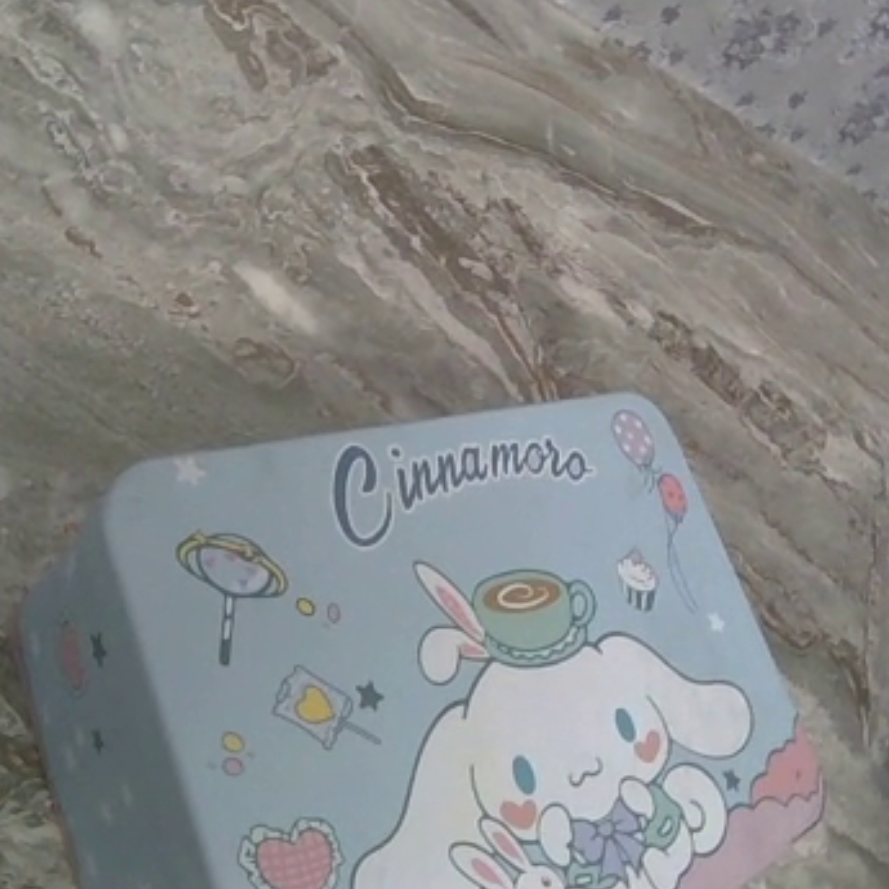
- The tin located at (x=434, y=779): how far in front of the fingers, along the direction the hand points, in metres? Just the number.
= 0.084
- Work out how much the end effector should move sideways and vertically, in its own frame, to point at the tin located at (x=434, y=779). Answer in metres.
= left: 0.009, down: 0.076
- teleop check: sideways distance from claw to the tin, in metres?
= left: 0.009
